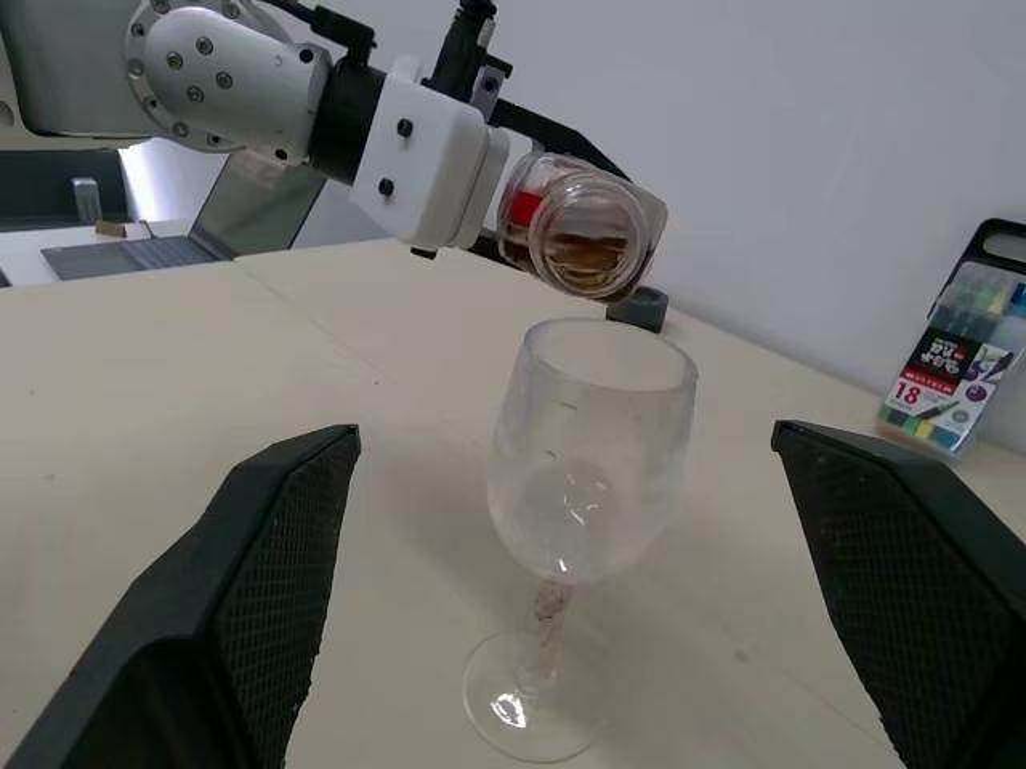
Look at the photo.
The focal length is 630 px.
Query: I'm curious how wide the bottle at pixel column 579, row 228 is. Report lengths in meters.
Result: 0.057 meters
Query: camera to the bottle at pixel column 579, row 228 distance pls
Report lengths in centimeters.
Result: 21.8 centimeters
